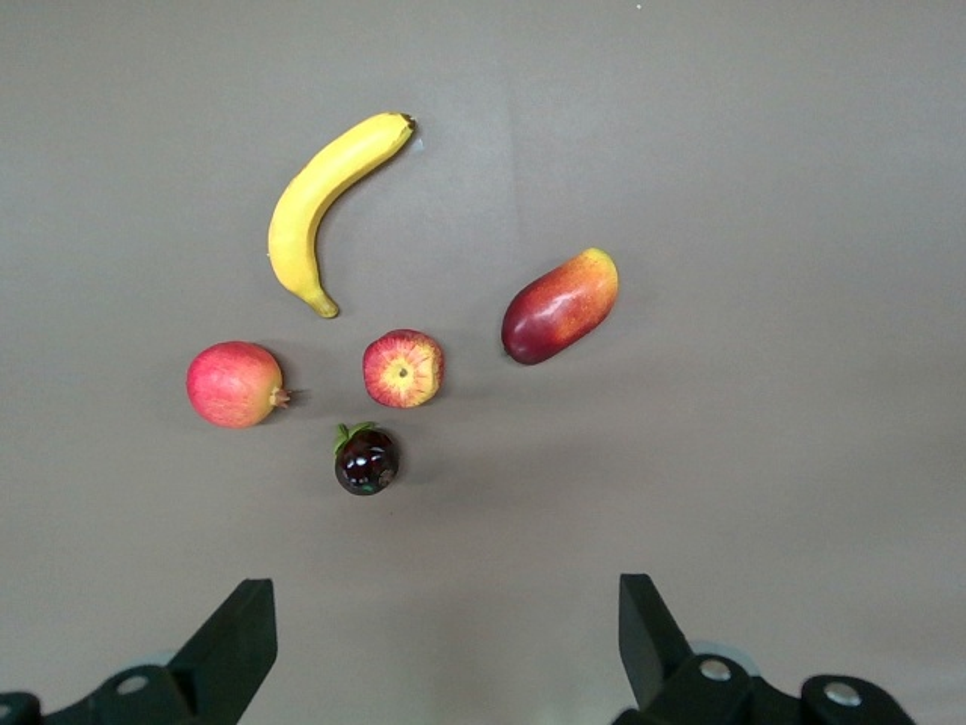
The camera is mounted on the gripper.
can you tell me if the banana @ [373, 139] is down or up from the small dark fruit @ [367, 452] in the picture?
up
Does shifting the gripper rightward move it toward the red-and-yellow mango-like fruit @ [562, 305]?
yes
If the robot picked up the pink-red round fruit @ [233, 384], would it need to carry it left or right to reach the red-and-yellow mango-like fruit @ [562, 305]?
right
To line up with the gripper, should the banana @ [373, 139] travel right or left across the picture?
right
